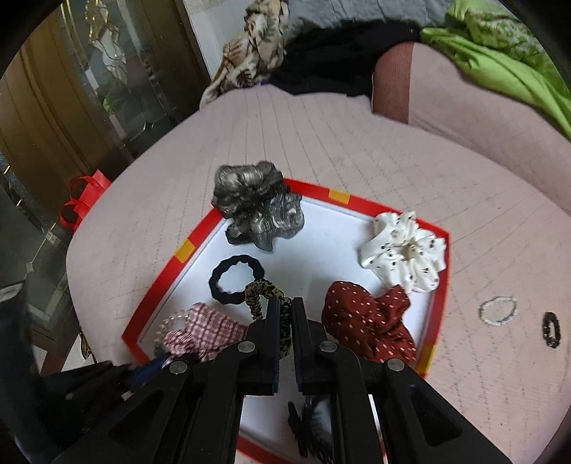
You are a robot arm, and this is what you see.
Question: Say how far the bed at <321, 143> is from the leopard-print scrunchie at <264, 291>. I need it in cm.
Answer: about 31.4 cm

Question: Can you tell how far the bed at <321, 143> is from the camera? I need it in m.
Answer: about 0.353 m

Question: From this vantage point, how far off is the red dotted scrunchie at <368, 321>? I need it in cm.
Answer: about 13.4 cm

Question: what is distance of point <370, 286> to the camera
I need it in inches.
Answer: about 7.7 in

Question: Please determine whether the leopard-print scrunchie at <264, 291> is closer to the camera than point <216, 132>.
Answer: yes

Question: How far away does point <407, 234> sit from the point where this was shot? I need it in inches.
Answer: about 7.2 in

